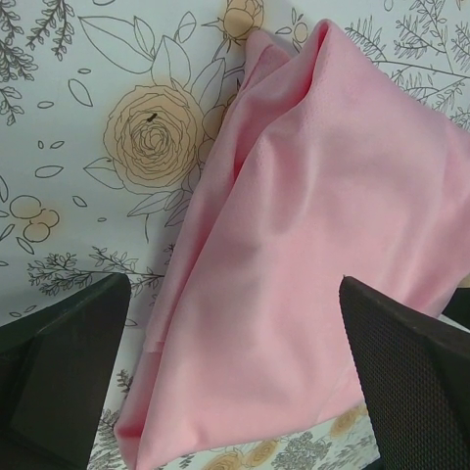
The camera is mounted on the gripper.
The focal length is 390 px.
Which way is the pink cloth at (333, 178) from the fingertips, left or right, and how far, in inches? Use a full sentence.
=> For the fingers to line up with the pink cloth at (333, 178), the hand should shift 1.7 in to the right.
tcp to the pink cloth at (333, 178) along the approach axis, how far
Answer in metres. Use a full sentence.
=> In the gripper's forward direction, the gap from the tips to the pink cloth at (333, 178) measures 0.046 m.
